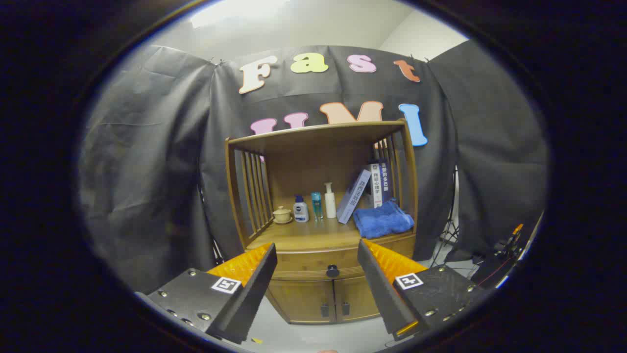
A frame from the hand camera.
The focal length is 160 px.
Give me the direct distance from the slatted side rail at <254, 189> to the small cream lidded cup at <282, 214>.

Around 18.8 cm.

When you look at this photo, can you tell me which of the two, the blue cap at <299, 199> or the folded blue towel at <382, 219>, is positioned farther away from the camera that took it?

The blue cap.

Quick one: the tall white pump bottle at <330, 200> nearer the lens than the wooden top board at <313, 133>? Reply YES or NO.

NO.

Depth reading at the wooden cabinet at <321, 279>?

Around 42.5 cm.

